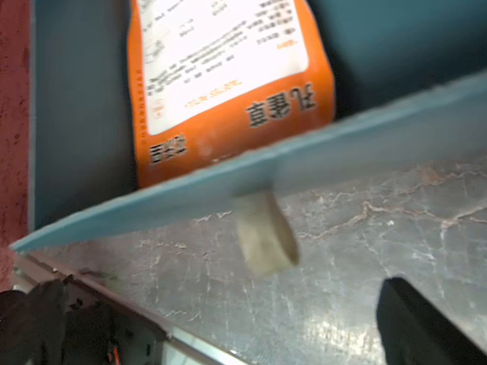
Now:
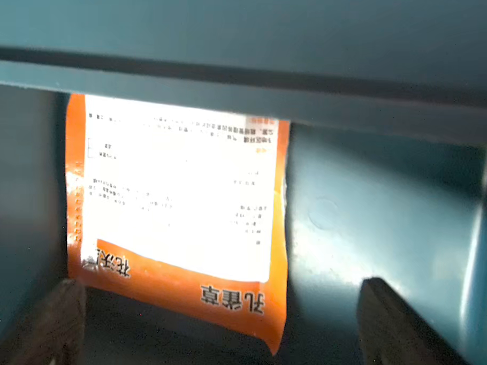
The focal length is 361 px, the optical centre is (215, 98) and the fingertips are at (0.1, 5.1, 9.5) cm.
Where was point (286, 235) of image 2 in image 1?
out of view
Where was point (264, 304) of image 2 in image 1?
[314, 93]
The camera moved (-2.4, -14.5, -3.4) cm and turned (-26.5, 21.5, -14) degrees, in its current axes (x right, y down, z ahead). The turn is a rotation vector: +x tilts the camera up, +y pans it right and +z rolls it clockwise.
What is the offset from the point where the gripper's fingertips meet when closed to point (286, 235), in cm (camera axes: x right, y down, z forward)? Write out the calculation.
Match in image 1: out of view, so can't triangulate
Depth ≈ 15.7 cm
Right of the camera ≈ 3.1 cm
Down from the camera ≈ 5.6 cm
From the fingertips = (right, down, depth) − fingertips = (3.1, 5.6, 15.7) − (0.1, 5.1, 9.5) = (3.0, 0.5, 6.2) cm
Between the fingers? no
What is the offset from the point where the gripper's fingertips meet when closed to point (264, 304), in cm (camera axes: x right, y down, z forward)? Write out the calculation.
Match in image 1: (314, 93)
Lens distortion: small
With the camera's turn undone = (314, 93) rotated by (26.5, -21.5, 14) degrees = (198, -75)
Disparity in y = -75 − 304 = -379 px
Pixels from centre = -75 − 98 = -173 px
Depth = (focal length × move down − pixels from centre × move ahead) ÷ disparity = (361 × (-14.5) − (-173) × (-3.4)) ÷ (-379) = (-5234.5 − 588.2) ÷ (-379) = -5822.7 ÷ (-379) = 15.4 cm
Right of the camera ≈ 2.1 cm
Down from the camera ≈ 8.2 cm
From the fingertips = (right, down, depth) − fingertips = (2.1, 8.2, 15.4) − (0.1, 5.1, 9.5) = (2.0, 3.1, 5.9) cm
Between the fingers? no
